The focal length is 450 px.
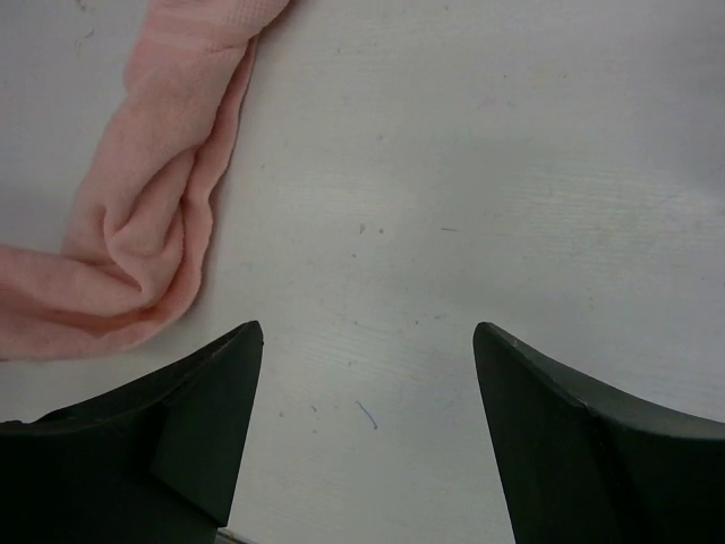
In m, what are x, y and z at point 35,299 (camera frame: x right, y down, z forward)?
(-0.275, 0.017, 0.360)

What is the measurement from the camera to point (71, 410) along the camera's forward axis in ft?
0.248

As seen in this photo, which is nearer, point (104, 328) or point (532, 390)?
point (532, 390)

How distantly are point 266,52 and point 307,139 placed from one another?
0.083m

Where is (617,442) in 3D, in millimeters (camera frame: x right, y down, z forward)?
(36, 24, 64)

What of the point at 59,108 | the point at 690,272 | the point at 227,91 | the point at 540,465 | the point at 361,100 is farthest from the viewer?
the point at 59,108

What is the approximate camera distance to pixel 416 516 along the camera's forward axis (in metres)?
0.309

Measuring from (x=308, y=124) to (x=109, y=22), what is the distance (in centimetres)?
25.7

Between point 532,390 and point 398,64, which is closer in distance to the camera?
point 532,390

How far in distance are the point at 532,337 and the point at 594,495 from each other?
215 mm

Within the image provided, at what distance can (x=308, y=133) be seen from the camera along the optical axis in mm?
337

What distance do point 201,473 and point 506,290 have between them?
0.224m

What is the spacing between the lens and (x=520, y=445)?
0.105m

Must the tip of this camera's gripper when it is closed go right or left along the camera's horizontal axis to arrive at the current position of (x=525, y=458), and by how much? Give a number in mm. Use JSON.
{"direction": "right", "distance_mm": 37}

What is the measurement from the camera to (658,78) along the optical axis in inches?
9.68

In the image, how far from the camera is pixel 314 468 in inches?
13.41

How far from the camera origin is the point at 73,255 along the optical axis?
1.292 ft

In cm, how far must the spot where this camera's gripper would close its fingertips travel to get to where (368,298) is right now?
17.0

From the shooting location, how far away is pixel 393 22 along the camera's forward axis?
1.011 feet

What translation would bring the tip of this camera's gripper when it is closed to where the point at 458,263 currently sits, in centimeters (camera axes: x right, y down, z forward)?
(5.8, -2.8, 14.4)

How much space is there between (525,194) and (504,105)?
58 mm

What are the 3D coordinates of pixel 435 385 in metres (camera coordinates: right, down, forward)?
(0.043, 0.072, 0.301)

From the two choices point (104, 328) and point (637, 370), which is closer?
point (637, 370)

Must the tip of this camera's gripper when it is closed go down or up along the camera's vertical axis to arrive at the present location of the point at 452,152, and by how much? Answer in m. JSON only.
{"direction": "up", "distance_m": 0.101}

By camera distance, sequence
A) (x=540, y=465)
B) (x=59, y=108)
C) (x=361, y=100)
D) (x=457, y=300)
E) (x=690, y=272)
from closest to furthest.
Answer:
1. (x=540, y=465)
2. (x=690, y=272)
3. (x=457, y=300)
4. (x=361, y=100)
5. (x=59, y=108)

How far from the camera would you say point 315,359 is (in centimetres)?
33.8

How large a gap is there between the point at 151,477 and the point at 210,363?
0.104ft
